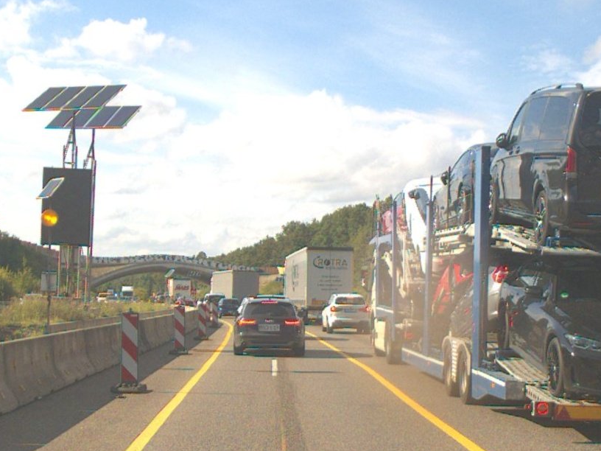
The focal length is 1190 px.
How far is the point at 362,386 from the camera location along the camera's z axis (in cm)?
2019

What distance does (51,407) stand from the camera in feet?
51.5

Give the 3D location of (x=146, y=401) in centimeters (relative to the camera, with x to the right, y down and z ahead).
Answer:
(-217, 238, 1666)

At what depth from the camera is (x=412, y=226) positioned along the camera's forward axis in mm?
26919

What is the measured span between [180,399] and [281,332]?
1250 centimetres

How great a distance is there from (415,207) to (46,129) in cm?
1558

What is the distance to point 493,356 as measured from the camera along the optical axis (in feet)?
52.4

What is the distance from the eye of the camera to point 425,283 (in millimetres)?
24914

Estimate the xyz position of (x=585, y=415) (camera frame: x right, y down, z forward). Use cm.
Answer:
(305, 194, 1267)

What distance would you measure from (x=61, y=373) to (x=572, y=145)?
954cm

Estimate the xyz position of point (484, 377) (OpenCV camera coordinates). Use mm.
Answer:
(2508, 1969, 16099)

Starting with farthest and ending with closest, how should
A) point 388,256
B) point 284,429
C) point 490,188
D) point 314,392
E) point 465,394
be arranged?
1. point 388,256
2. point 314,392
3. point 465,394
4. point 490,188
5. point 284,429

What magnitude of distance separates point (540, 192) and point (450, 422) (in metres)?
3.46

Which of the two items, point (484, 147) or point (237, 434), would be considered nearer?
point (237, 434)

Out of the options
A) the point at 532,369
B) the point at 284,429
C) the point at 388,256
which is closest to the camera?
the point at 284,429

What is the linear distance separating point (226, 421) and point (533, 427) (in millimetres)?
3692

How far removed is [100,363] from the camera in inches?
900

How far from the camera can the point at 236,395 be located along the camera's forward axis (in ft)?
59.2

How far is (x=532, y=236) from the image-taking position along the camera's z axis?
14.4 meters

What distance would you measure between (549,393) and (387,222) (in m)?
18.6

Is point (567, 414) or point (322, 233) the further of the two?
point (322, 233)

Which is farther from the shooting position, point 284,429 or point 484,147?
point 484,147

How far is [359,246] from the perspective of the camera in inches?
2519
